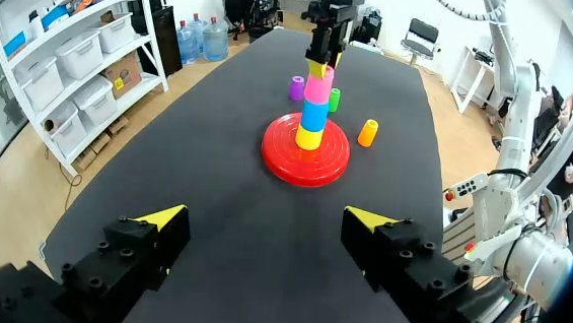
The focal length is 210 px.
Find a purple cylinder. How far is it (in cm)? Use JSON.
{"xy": [296, 91], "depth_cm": 51.4}
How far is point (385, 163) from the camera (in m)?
0.396
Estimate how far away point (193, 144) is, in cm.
41.7
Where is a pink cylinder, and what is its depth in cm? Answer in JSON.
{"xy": [318, 88], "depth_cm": 30.0}
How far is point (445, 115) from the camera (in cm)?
156.6
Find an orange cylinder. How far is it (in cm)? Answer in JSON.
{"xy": [368, 132], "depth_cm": 40.6}
